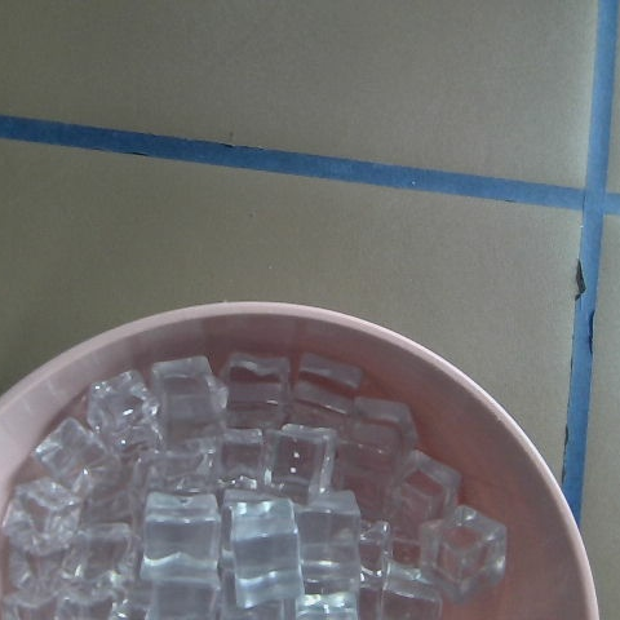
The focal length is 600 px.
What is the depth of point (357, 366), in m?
0.211
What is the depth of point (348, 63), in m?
0.275
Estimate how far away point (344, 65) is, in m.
0.275
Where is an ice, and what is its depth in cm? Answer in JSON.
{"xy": [463, 545], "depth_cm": 21.2}
